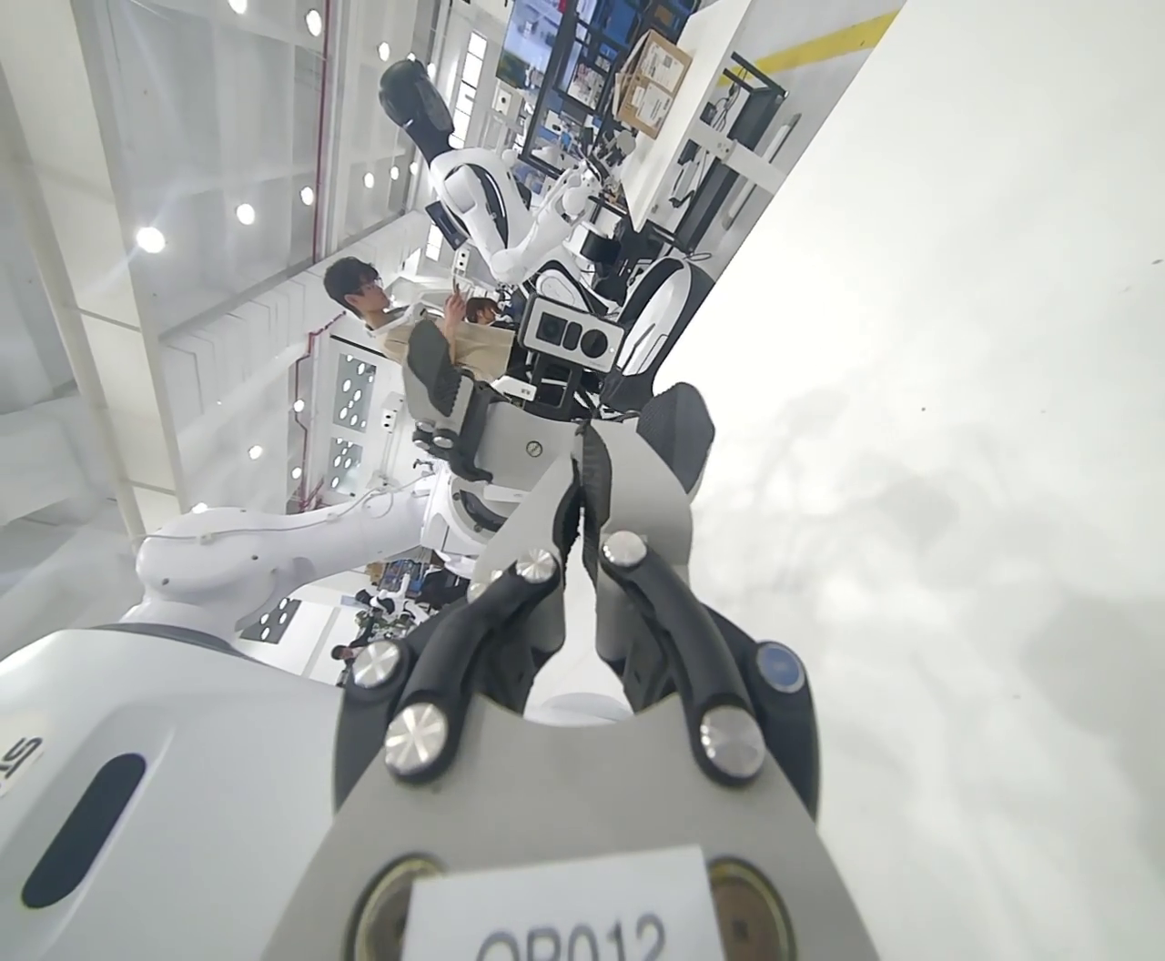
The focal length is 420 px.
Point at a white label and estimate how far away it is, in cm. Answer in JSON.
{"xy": [556, 899], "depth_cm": 4.3}
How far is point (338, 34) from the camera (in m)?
3.79
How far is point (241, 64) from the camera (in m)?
3.30
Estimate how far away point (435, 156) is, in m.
1.43
